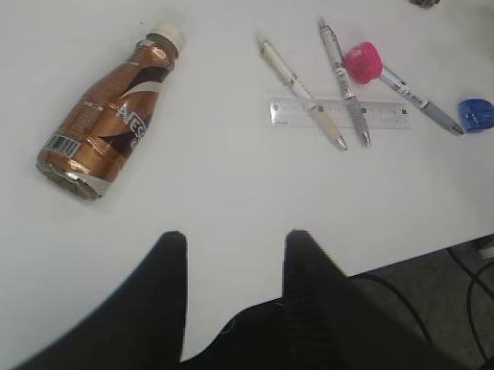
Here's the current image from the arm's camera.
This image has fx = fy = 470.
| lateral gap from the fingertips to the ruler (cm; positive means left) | -16.6 |
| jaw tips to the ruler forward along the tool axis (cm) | 37.4 |
